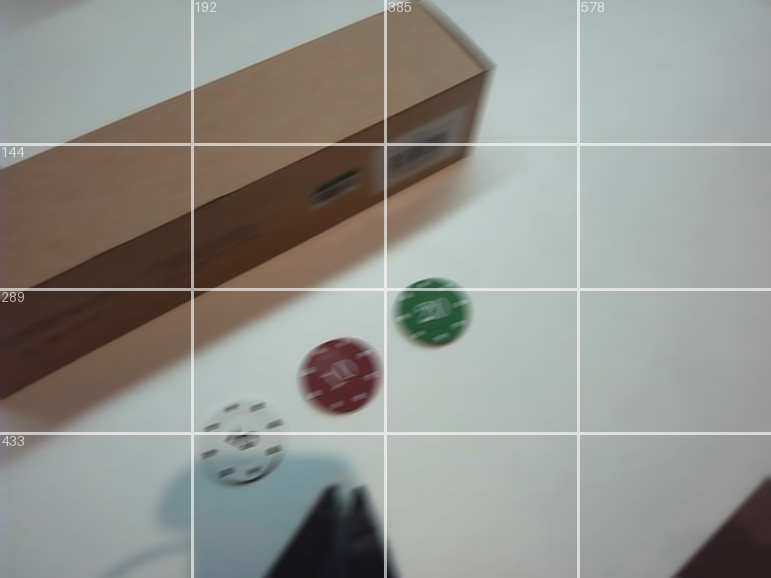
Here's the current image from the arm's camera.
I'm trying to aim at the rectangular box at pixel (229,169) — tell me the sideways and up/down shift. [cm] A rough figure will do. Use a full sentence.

To point right at the rectangular box at pixel (229,169), I need to shift 7 cm left and 1 cm up.

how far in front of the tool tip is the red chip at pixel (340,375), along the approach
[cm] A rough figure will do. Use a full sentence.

The approach depth from the fingertips to the red chip at pixel (340,375) is about 16 cm.

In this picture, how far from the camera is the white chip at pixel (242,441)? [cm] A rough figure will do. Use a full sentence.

The white chip at pixel (242,441) has a depth from the camera of 27 cm.

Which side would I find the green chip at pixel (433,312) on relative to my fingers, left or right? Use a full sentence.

Measured against the claw, the green chip at pixel (433,312) lies right.

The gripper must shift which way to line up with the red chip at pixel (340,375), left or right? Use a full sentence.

Horizontally, the red chip at pixel (340,375) is offset from the gripper to the left.

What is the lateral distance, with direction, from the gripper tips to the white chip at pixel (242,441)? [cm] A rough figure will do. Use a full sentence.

The arm's lateral step to align the jaws with the white chip at pixel (242,441) is 7 cm left.

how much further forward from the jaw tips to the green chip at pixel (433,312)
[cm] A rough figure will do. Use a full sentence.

The green chip at pixel (433,312) lies ahead of the gripper tips, along the gripper axis, by 19 cm.

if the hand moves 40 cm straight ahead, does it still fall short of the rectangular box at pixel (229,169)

no

